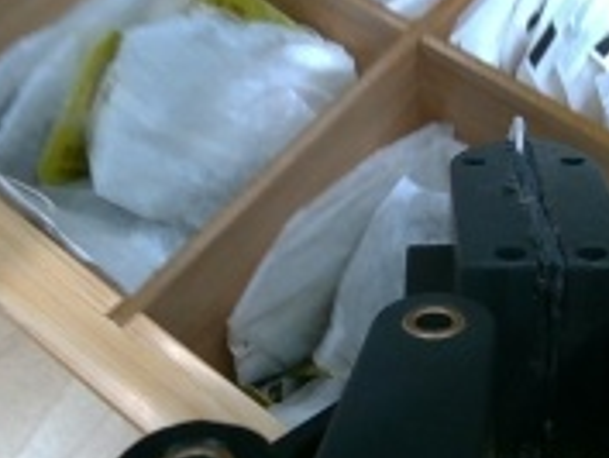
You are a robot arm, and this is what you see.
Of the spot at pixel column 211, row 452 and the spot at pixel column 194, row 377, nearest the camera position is the spot at pixel column 211, row 452.
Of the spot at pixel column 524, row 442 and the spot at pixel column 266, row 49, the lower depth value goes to the spot at pixel column 524, row 442.
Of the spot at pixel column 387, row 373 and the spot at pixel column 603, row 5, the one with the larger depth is the spot at pixel column 603, row 5.
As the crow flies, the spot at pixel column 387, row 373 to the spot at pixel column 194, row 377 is 4.2 cm.
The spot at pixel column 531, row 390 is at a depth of 8.6 cm.
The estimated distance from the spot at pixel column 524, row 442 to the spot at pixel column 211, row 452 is 3.9 cm.
